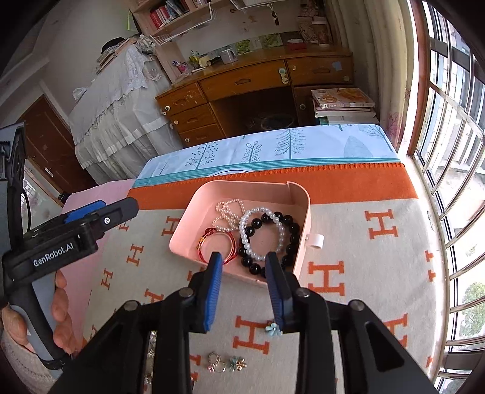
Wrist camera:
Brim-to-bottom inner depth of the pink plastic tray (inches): 1.7 inches
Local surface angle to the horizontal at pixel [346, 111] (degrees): 83°
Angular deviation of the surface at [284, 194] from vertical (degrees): 3°
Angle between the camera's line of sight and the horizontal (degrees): 47°
